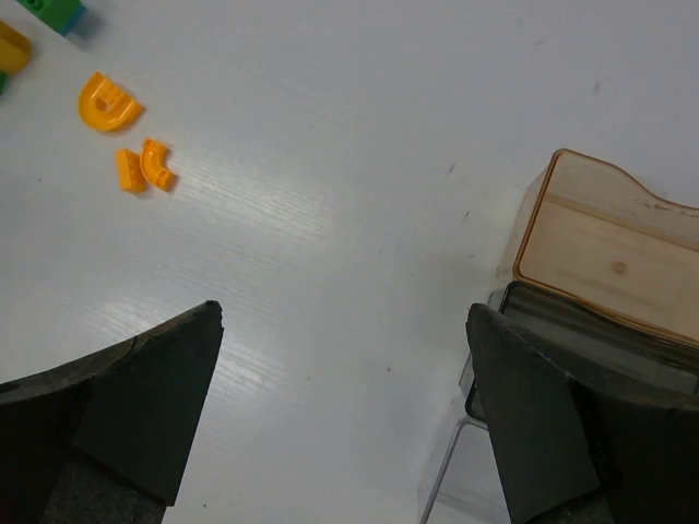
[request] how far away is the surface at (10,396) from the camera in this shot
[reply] 6.9 centimeters
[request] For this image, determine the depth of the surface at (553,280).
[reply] 29.9 centimeters
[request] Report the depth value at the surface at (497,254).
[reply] 30.5 centimeters
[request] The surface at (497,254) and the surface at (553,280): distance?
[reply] 4.2 centimeters
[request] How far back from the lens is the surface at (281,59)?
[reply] 33.5 centimeters
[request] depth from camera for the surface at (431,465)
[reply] 29.6 centimeters
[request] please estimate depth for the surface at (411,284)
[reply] 30.9 centimeters
